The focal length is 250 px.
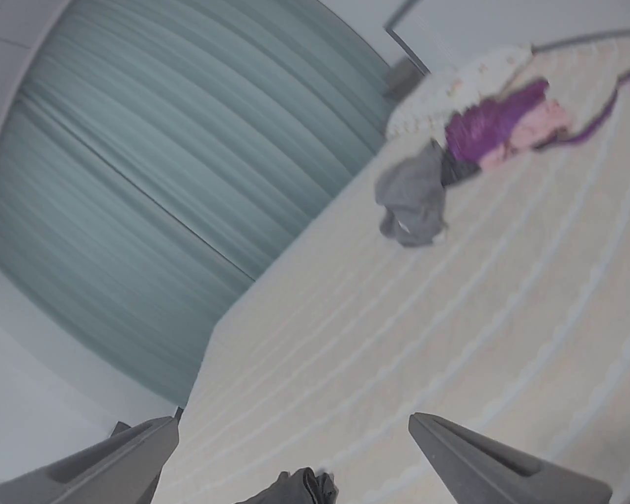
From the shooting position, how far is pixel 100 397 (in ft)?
4.897

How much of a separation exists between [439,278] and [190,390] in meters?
2.454

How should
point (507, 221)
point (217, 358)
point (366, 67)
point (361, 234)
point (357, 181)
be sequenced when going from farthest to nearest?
point (366, 67)
point (357, 181)
point (217, 358)
point (361, 234)
point (507, 221)

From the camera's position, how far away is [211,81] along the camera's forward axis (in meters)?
1.374

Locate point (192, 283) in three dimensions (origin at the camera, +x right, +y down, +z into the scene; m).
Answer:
(-0.890, 0.215, 1.721)

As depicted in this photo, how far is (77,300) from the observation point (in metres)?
1.595

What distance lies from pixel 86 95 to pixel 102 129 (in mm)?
306

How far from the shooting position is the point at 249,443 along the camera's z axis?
0.433 meters

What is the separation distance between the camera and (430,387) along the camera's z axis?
0.282 metres

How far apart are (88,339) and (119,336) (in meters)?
0.389

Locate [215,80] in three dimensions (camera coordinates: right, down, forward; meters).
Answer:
(-0.575, -1.082, 1.376)

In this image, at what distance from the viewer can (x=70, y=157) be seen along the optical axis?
4.290 feet

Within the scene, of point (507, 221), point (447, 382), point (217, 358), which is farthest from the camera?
point (217, 358)

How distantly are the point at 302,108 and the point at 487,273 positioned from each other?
1.520m

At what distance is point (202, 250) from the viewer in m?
1.665

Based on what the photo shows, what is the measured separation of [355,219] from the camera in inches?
36.05

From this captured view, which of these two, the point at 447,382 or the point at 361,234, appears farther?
the point at 361,234

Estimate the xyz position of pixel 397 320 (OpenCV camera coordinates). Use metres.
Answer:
(0.141, 0.113, 0.416)

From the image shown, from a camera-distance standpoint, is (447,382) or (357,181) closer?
(447,382)

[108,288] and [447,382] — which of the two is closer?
[447,382]

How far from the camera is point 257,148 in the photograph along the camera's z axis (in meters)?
1.541

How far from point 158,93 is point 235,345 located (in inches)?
62.90

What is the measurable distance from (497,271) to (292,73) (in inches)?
64.11
